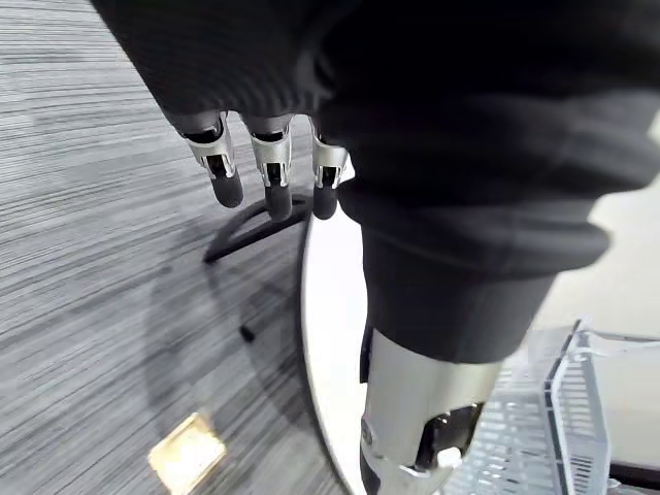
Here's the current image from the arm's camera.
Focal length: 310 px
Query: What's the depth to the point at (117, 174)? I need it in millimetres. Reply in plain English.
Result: The point at (117, 174) appears at a camera distance of 561 mm.
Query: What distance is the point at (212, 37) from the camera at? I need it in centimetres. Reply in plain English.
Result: From the lens, the point at (212, 37) is about 6.0 cm away.
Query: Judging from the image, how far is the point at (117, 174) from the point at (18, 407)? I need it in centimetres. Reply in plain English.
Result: In the real scene, the point at (117, 174) and the point at (18, 407) are separated by 38.6 cm, point to point.
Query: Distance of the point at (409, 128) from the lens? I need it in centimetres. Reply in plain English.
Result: The point at (409, 128) has a depth from the camera of 4.8 cm.
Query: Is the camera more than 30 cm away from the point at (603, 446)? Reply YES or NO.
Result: YES
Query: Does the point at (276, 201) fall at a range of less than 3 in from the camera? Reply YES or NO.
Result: NO
